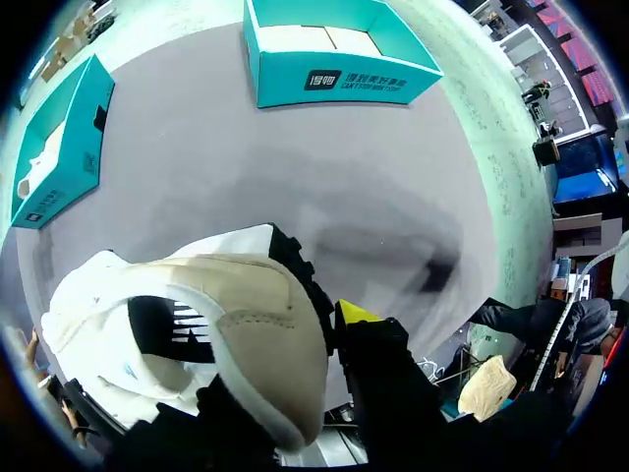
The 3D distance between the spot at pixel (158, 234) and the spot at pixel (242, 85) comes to thirty-two centimetres.
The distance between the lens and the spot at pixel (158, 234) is twenty-seven centimetres.
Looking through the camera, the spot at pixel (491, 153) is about one hundred seventy-nine centimetres away.
